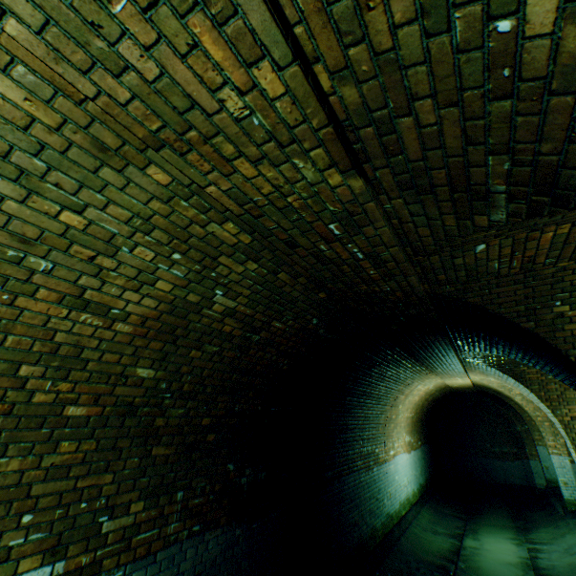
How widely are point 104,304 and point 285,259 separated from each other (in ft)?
4.79

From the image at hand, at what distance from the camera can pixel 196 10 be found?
3.25 ft

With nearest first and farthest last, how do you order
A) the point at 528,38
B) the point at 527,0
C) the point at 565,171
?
the point at 527,0
the point at 528,38
the point at 565,171

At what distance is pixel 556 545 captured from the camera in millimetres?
8675

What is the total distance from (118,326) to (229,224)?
1.21 m

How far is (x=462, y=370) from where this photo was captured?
8488mm

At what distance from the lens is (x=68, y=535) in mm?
2368

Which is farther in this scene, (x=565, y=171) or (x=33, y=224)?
(x=33, y=224)

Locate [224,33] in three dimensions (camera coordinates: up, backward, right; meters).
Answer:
(0.88, -1.05, -0.22)

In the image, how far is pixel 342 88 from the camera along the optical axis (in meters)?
1.33

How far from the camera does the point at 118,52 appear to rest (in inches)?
43.3

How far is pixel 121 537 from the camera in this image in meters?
2.69

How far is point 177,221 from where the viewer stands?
2061 mm

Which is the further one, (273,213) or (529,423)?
(529,423)

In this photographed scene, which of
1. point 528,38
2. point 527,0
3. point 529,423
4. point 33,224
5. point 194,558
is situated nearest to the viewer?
point 527,0

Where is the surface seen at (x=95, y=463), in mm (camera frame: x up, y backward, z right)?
(-1470, -2561, -1616)

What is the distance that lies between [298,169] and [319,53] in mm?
520

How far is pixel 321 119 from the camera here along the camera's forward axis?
136 cm

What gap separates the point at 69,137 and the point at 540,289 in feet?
13.7

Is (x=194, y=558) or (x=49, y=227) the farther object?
(x=194, y=558)

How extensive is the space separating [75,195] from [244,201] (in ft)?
3.05

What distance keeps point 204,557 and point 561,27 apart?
4801 mm

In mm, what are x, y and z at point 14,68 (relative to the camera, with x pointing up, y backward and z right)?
(881, -1215, -1094)
